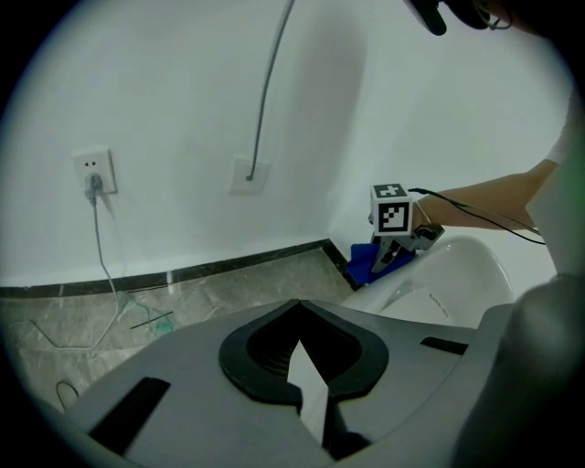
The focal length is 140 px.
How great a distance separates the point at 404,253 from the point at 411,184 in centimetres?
46.5

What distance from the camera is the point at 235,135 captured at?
237 millimetres

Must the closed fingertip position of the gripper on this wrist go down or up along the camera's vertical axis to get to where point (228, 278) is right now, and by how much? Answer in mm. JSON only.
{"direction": "down", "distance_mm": 133}

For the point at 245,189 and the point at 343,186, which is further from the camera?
the point at 343,186

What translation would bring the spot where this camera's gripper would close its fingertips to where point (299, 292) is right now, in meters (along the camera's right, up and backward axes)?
(0.012, -0.228, -0.507)

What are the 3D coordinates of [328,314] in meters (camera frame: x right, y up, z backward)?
(0.022, -0.054, -0.081)

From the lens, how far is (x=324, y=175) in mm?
463

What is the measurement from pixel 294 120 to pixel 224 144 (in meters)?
0.171

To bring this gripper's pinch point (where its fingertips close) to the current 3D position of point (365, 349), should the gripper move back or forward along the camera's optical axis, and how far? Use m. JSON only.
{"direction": "back", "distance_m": 0.063}

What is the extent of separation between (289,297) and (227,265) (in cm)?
29.8

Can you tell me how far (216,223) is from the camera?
1.198 feet

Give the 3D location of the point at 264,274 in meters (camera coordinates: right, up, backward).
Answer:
(-0.139, -0.191, -0.608)

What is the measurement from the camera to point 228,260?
487 millimetres

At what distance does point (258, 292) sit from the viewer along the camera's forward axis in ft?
1.765

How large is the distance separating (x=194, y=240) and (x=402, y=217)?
508 mm

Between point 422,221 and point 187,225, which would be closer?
point 422,221

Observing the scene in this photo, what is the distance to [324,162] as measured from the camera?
1.368ft

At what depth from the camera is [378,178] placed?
60.9 centimetres

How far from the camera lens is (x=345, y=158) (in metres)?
0.454

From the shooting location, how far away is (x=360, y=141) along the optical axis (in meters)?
0.423

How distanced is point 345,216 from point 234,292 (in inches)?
27.11

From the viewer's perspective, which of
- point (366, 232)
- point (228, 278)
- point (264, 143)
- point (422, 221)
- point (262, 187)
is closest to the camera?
point (422, 221)

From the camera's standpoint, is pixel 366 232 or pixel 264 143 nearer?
pixel 264 143

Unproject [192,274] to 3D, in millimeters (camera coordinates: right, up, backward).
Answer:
(-375, -153, -426)

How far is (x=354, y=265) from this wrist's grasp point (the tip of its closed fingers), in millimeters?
260

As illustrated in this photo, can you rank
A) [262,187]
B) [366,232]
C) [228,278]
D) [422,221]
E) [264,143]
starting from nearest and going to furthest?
1. [422,221]
2. [264,143]
3. [262,187]
4. [228,278]
5. [366,232]

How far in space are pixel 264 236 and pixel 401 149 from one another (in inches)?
29.22
